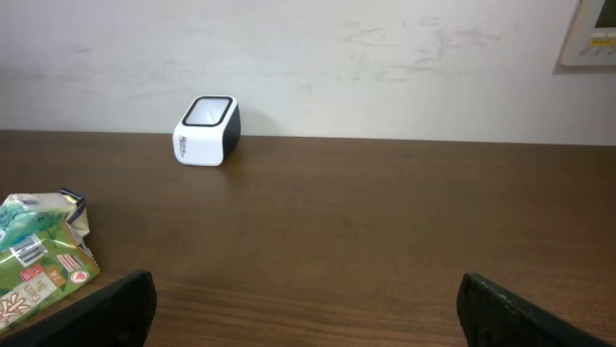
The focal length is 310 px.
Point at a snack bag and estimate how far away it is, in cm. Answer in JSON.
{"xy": [48, 265], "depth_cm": 29.1}
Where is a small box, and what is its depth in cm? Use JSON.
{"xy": [208, 129], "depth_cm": 52.8}
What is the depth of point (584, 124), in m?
0.56
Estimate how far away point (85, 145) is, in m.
0.64
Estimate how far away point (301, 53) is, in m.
0.57
